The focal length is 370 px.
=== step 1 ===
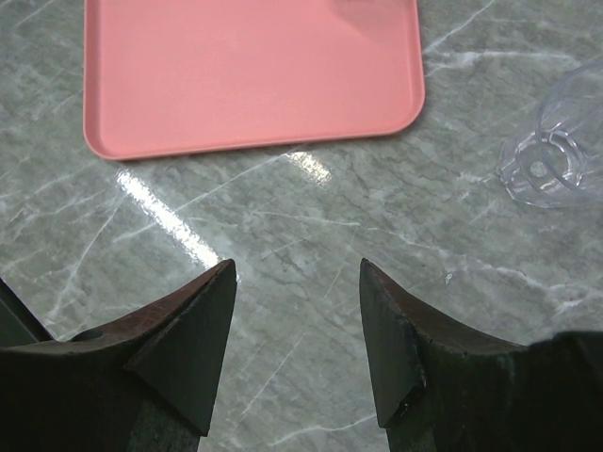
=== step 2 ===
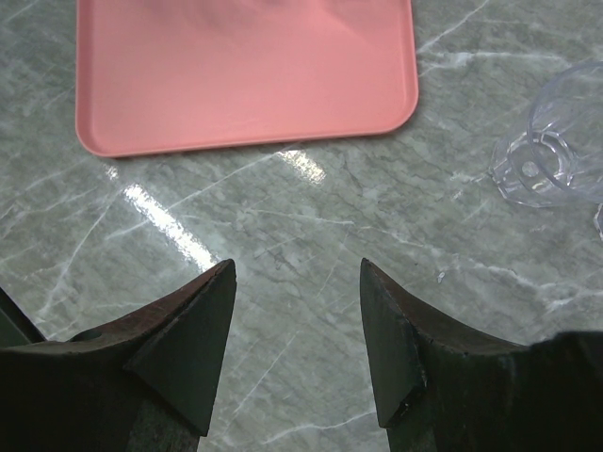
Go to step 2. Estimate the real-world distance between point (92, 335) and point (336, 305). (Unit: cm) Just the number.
24.5

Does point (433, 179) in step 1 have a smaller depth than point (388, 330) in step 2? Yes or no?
No

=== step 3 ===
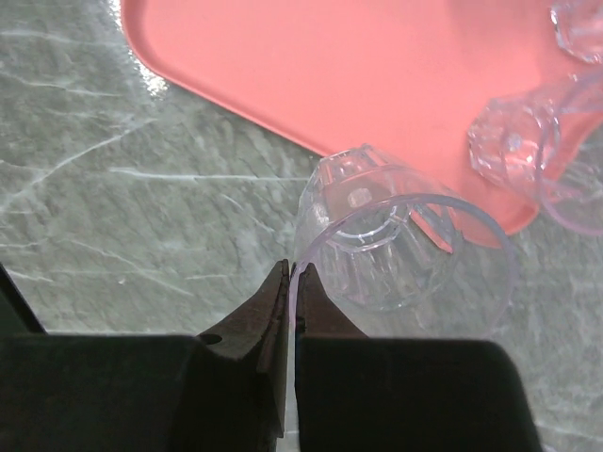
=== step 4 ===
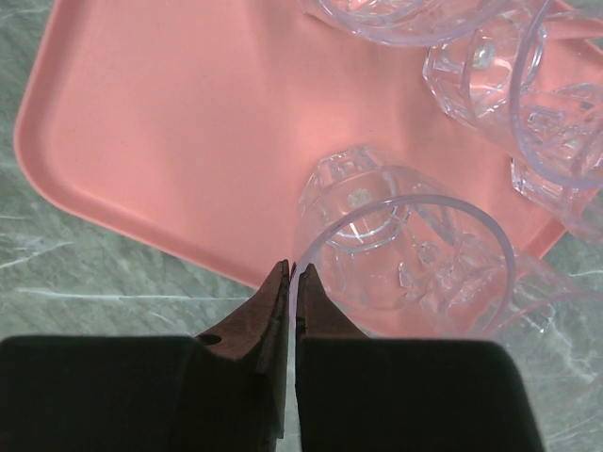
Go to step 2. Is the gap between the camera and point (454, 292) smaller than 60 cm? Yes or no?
Yes

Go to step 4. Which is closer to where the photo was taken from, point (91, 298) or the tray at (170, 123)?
tray at (170, 123)

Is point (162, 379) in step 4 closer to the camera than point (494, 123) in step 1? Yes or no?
Yes

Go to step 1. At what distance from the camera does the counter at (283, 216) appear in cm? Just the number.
32.1

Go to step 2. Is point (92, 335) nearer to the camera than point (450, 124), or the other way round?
point (92, 335)

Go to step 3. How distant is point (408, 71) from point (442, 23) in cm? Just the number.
3.6

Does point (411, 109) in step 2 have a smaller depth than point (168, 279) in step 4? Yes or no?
No

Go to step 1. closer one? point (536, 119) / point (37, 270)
point (536, 119)

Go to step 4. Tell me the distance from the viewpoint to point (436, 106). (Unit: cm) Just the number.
20.7

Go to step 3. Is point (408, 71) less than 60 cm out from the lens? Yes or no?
Yes

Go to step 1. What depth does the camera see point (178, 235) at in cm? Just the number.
33.2

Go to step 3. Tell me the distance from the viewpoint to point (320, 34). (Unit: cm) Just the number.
23.3

